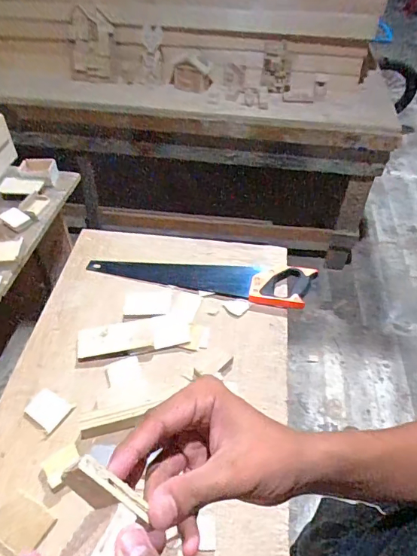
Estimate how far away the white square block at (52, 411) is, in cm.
76.4
